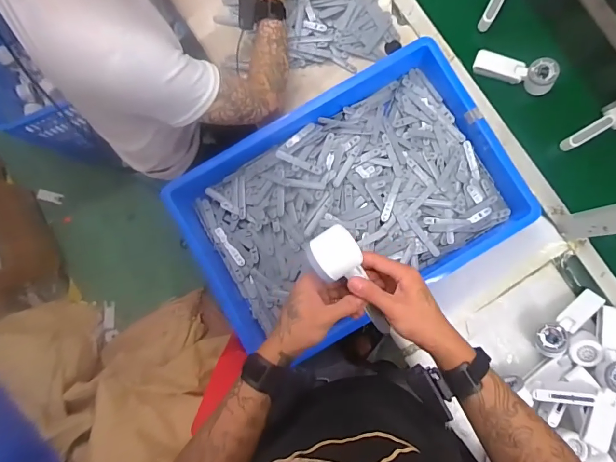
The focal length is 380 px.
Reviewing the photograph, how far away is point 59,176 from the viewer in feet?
4.763

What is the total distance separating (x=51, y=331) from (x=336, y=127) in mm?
1194

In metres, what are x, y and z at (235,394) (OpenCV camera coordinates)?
(-0.086, 0.198, 0.472)

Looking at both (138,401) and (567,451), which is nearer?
(567,451)

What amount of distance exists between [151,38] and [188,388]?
3.652ft

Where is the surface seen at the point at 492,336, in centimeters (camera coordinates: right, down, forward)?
(37.7, 21.5, 75.1)

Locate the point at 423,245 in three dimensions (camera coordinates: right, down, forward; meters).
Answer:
(0.227, 0.028, 0.734)

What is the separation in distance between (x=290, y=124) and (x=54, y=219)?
109.3 cm

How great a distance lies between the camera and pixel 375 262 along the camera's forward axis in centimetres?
47.8

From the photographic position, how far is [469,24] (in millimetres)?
842

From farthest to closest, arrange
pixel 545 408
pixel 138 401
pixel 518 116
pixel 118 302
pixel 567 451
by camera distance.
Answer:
pixel 118 302 → pixel 138 401 → pixel 518 116 → pixel 545 408 → pixel 567 451

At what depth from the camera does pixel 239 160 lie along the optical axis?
0.784 metres

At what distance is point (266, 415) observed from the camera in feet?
1.583

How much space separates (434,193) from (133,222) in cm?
114.2

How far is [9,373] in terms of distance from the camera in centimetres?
121.2

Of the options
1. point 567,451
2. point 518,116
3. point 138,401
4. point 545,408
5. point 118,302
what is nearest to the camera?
point 567,451

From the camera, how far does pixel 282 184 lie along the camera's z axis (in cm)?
74.8

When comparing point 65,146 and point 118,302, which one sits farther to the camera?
point 118,302

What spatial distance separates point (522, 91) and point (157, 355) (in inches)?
51.80

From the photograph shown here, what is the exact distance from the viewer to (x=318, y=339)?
0.484m

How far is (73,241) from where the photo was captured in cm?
140.0

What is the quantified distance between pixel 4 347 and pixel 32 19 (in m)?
1.098

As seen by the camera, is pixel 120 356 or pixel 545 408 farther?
pixel 120 356
